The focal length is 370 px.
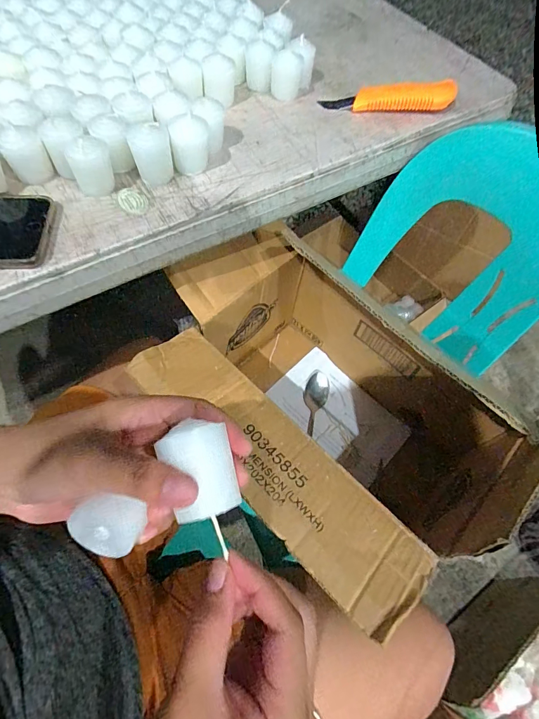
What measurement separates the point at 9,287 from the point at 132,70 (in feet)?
0.899

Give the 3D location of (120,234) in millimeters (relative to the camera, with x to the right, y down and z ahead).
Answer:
(-138, -116, 346)

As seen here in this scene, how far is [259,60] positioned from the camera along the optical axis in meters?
0.459

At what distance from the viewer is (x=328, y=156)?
419 millimetres

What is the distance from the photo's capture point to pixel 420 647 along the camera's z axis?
0.394 meters

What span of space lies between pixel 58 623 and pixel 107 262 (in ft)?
0.957

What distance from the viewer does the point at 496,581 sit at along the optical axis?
2.804ft

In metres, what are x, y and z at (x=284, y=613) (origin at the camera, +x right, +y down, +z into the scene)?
(0.007, 0.119, 0.176)

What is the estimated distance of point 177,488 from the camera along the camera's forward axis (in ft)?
0.565

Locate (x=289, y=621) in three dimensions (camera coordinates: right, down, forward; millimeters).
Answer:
(9, 122, 174)

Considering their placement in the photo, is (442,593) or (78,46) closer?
(78,46)

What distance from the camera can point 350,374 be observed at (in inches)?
25.34

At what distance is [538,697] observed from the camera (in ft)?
1.950

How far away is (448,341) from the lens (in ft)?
1.895

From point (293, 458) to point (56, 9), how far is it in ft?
1.994

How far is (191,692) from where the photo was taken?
159 mm

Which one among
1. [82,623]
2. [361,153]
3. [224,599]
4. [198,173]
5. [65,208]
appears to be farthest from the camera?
[361,153]

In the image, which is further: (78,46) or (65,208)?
(78,46)

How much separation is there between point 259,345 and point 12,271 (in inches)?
15.22

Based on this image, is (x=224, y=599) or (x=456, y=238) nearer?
(x=224, y=599)

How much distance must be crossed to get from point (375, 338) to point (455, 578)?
2.259ft

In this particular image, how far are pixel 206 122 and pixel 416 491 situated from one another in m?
0.506

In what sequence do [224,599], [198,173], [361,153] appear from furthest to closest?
[361,153], [198,173], [224,599]
